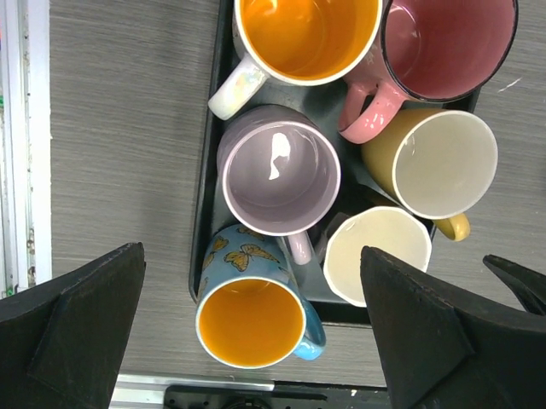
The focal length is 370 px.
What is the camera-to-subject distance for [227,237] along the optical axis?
34.4cm

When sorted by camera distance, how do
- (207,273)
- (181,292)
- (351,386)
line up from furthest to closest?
(351,386), (181,292), (207,273)

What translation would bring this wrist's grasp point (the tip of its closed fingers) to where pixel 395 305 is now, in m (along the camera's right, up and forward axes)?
(0.046, -0.012, -0.035)

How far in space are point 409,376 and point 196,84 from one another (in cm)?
29.9

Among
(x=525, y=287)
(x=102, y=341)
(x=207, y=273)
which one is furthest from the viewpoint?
(x=207, y=273)

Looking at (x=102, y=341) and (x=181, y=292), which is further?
(x=181, y=292)

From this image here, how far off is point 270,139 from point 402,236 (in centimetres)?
15.0

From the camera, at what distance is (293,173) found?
0.36 meters

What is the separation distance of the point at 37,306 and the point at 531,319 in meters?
0.10

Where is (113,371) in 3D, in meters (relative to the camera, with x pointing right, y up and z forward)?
(-0.052, -0.054, 0.115)

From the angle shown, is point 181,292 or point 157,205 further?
point 181,292

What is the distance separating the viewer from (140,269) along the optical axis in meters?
0.14

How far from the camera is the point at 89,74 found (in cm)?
32.0

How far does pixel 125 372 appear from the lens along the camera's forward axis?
0.42 m

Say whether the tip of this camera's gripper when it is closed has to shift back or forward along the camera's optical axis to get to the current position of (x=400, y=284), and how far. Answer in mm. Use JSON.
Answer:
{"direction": "back", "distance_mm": 39}

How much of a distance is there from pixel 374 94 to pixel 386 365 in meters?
0.21

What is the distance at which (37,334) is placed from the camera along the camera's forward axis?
2.97 inches

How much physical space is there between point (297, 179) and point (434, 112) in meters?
0.14

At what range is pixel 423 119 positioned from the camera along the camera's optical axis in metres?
0.26

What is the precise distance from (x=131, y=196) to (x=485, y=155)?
30.9 cm

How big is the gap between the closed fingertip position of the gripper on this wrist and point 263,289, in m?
0.20

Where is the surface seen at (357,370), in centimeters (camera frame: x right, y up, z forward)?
(10.5, -20.5, 45.8)

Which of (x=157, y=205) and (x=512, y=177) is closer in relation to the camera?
(x=157, y=205)

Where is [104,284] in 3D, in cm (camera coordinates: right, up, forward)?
(-5.1, -2.4, 10.9)

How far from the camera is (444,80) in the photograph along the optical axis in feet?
0.90

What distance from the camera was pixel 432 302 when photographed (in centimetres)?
9.0

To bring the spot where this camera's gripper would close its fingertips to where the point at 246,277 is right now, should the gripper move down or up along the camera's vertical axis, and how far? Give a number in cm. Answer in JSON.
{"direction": "down", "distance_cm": 3.5}
